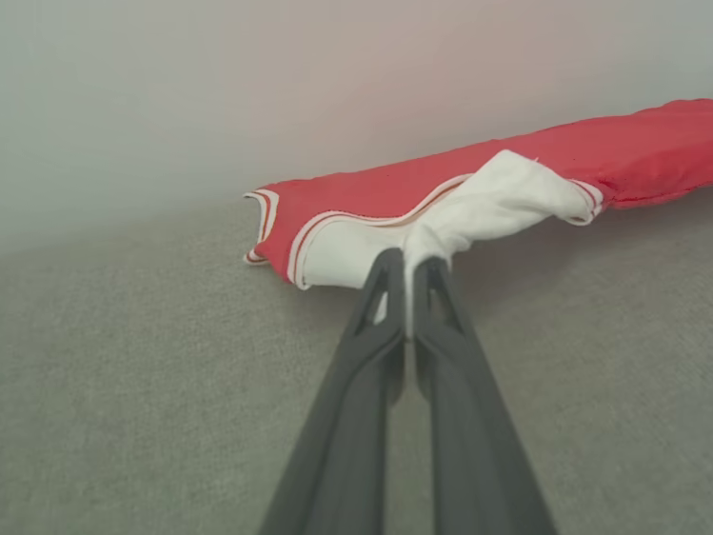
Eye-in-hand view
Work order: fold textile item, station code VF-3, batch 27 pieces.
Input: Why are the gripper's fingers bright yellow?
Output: They aren't yellow; they're dark grey.
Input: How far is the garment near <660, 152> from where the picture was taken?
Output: 22.9 cm
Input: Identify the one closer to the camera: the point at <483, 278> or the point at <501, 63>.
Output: the point at <483, 278>
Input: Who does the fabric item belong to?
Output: The photo can't tell me who owns it.
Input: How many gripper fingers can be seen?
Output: Two
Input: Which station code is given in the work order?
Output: VF-3
